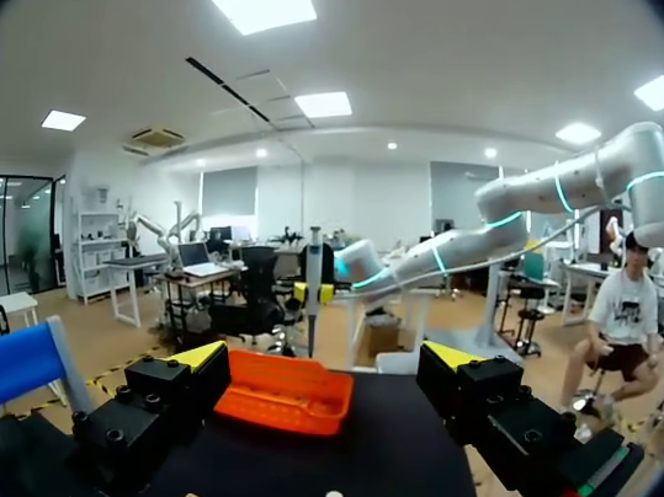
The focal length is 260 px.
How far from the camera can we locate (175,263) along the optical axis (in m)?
2.463

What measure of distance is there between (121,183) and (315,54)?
426.0cm

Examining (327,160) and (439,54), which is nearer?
(439,54)

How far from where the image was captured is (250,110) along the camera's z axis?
284.9cm

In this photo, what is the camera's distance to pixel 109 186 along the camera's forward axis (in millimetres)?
3258

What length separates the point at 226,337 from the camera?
2.418 meters

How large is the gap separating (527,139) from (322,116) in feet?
10.490

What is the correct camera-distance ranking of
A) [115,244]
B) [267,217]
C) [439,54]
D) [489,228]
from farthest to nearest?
[267,217], [115,244], [439,54], [489,228]

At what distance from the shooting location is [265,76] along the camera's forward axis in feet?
6.914

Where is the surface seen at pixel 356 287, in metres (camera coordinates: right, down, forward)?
(0.064, 0.100, 0.670)

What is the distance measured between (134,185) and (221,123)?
2.516 metres

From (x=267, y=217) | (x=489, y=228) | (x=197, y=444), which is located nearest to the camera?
(x=197, y=444)

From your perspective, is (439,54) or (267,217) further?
(267,217)

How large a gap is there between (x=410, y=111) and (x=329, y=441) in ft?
11.239

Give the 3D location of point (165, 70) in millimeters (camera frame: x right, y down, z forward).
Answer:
(-1495, -1640, 1606)

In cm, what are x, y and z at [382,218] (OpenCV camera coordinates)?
(100.3, -59.6, 510.6)

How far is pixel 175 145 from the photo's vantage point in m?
3.731

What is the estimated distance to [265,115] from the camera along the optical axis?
10.052 feet

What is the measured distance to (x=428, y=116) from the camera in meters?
2.991

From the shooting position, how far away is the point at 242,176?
5586 millimetres

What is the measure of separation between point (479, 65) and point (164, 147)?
4.693 metres

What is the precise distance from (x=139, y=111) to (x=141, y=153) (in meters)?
1.615

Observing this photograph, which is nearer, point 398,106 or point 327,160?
point 398,106
